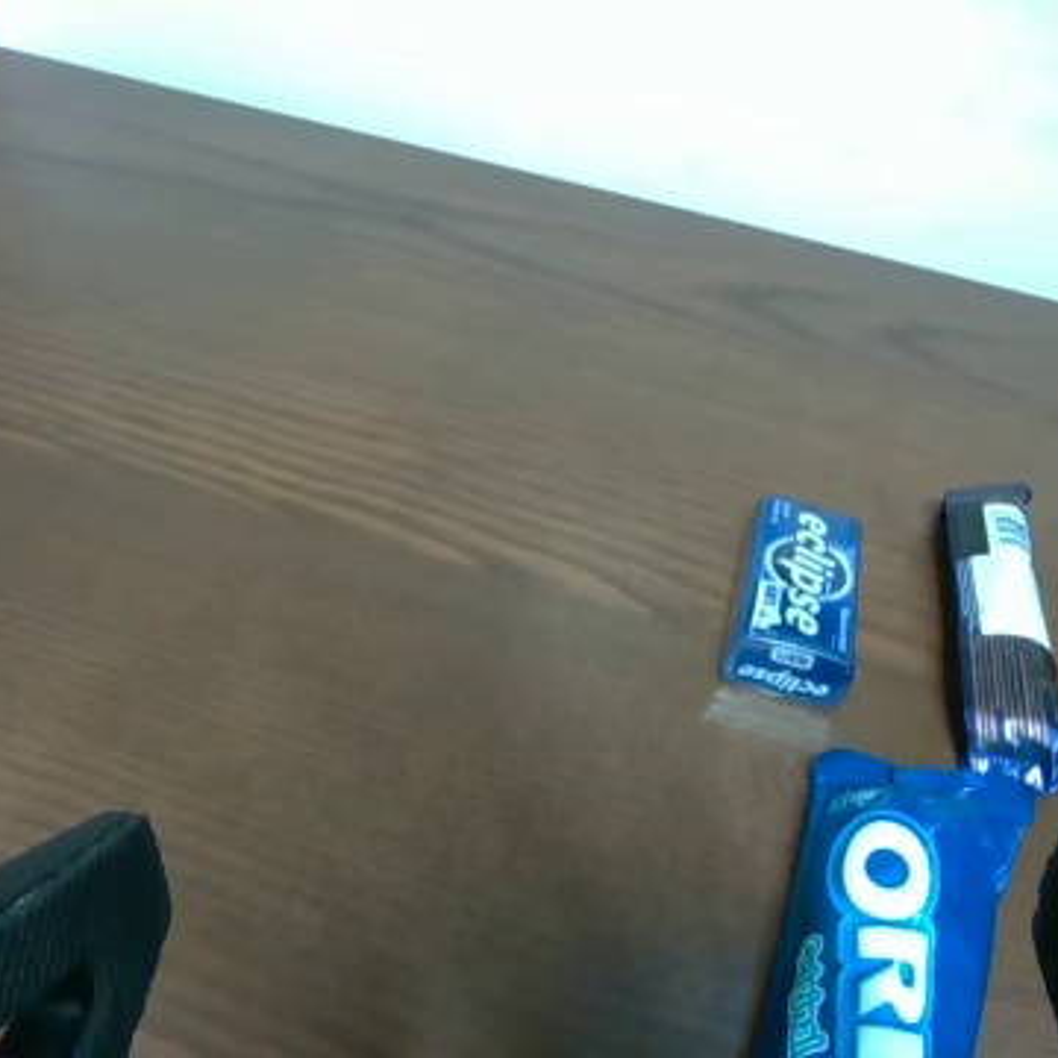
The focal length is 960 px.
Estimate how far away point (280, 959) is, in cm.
22.4
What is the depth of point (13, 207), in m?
0.469
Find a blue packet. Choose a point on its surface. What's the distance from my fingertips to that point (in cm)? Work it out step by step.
Where the fingertips would meet: pixel (586, 869), depth ≈ 9.5 cm
Blue packet: pixel (918, 827), depth ≈ 23.4 cm
Ahead = object depth - fingertip depth = 23.4 - 9.5 = 13.9 cm
Right of the fingertips ≈ 8.0 cm
Down from the fingertips ≈ 3.9 cm
Distance = sqrt(ahead^2 + right^2 + down^2) = sqrt(13.9^2 + 8.0^2 + 3.9^2) = 16.5 cm
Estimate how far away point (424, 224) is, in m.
0.521
